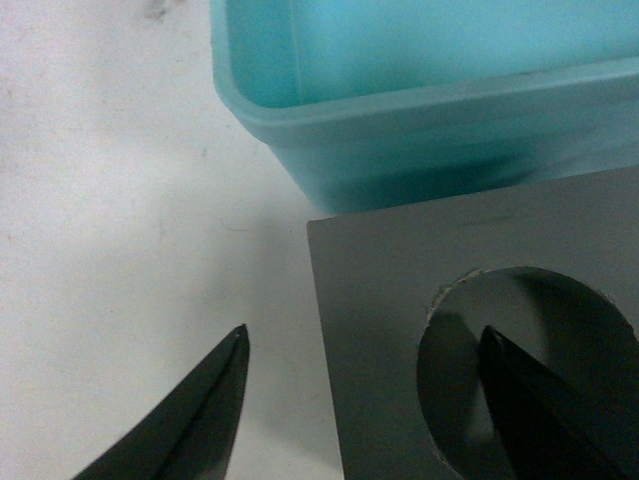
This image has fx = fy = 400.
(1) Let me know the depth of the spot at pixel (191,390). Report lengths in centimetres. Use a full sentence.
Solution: The distance from the camera to the spot at pixel (191,390) comes out to 8 centimetres.
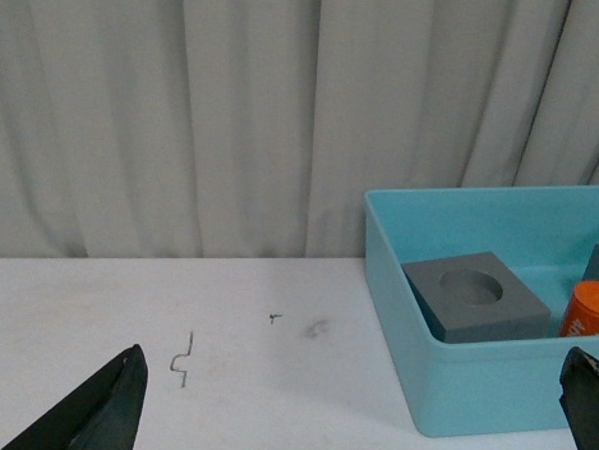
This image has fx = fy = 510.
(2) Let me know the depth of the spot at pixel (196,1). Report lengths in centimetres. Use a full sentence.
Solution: The distance from the camera to the spot at pixel (196,1) comes out to 44 centimetres.
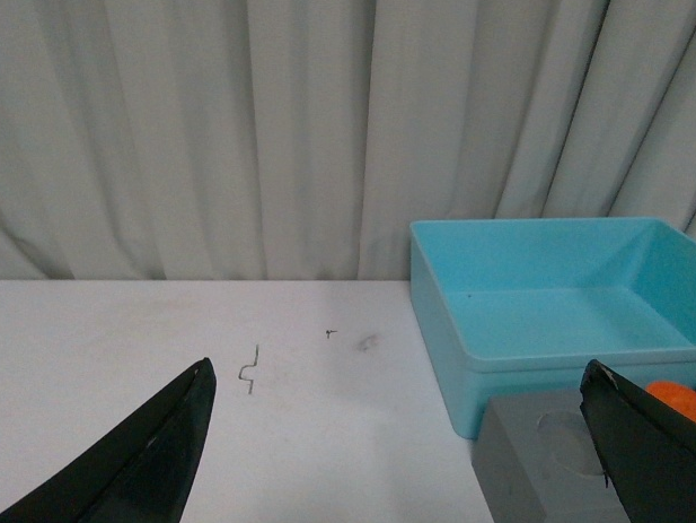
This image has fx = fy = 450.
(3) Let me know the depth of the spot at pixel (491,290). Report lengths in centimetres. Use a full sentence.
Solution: The distance from the camera to the spot at pixel (491,290) comes out to 58 centimetres.
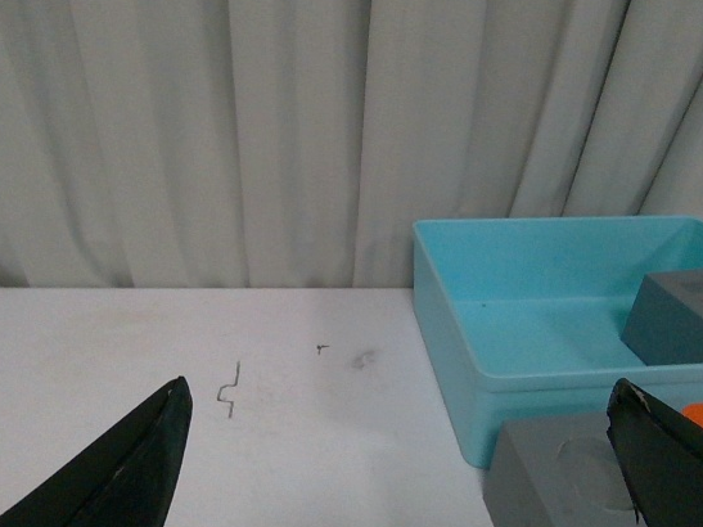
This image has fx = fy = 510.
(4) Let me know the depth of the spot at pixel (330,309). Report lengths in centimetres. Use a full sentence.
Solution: The distance from the camera to the spot at pixel (330,309) comes out to 57 centimetres.
